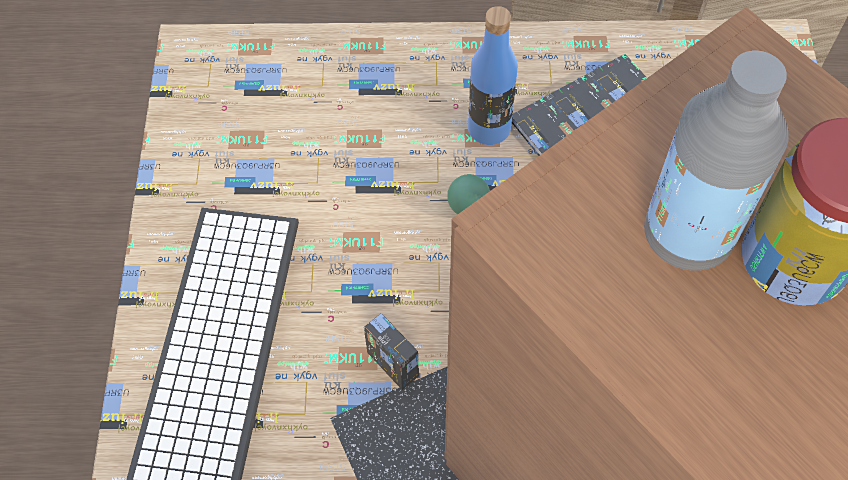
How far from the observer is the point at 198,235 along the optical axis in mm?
1363

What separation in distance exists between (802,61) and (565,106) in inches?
26.05

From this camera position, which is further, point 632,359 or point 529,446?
point 529,446

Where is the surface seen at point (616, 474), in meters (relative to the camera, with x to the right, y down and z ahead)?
(0.140, 0.170, 0.761)

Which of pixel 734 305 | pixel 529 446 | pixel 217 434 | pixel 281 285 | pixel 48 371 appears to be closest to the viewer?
pixel 734 305

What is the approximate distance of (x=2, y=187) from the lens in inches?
98.80

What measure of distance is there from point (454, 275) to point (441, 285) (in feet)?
1.791

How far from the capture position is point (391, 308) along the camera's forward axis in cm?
132.6

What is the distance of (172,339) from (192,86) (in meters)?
0.400

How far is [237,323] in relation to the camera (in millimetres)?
1302

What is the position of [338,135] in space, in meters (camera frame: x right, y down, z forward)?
(-0.119, -0.145, 1.454)

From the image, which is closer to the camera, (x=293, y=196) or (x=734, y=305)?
(x=734, y=305)

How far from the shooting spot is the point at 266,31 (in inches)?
60.78

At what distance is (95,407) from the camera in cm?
224.1

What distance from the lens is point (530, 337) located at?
739mm

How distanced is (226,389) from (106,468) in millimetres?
164

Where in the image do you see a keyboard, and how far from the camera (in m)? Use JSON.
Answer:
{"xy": [216, 349], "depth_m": 1.285}

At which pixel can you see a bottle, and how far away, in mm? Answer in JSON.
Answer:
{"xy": [719, 165], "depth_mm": 610}

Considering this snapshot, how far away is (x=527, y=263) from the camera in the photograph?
72.2 centimetres
